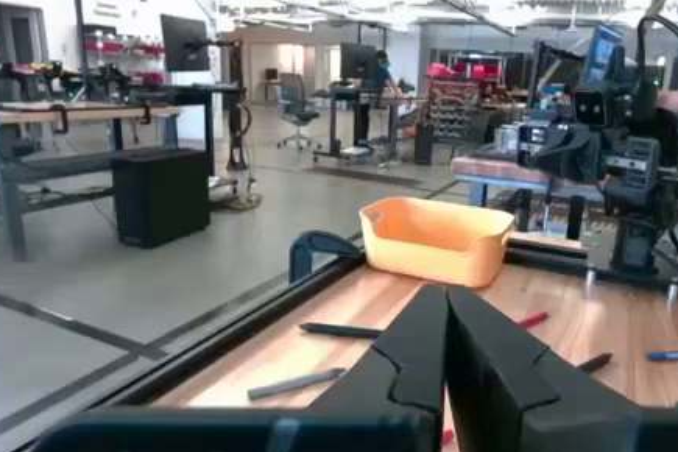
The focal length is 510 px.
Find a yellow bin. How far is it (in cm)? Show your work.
Position in the image: (421, 251)
Edges: (362, 229), (504, 252)
Apparent span = sqrt((504 - 362)^2 + (252 - 229)^2) = 144 px
Physical span: about 19.5 cm
Depth = focal length * physical span / apparent span = 510 * 19.5 / 144 = 69.1 cm
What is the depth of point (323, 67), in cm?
510.8
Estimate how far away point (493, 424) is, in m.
0.070
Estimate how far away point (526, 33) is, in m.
4.875
